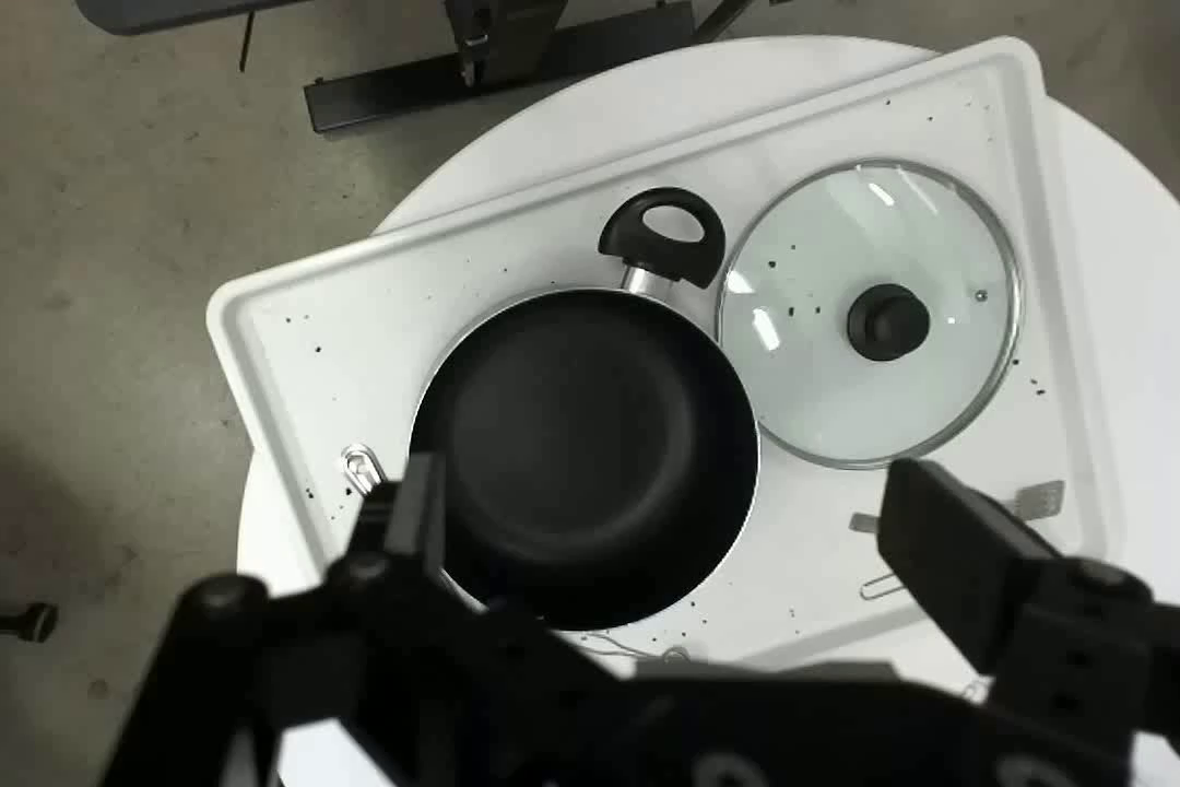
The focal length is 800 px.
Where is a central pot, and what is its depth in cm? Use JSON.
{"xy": [587, 460], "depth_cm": 66.6}
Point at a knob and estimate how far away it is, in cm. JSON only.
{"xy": [886, 322], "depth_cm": 63.1}
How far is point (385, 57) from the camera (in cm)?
133.5
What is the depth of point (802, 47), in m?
0.62
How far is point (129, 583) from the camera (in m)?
1.47
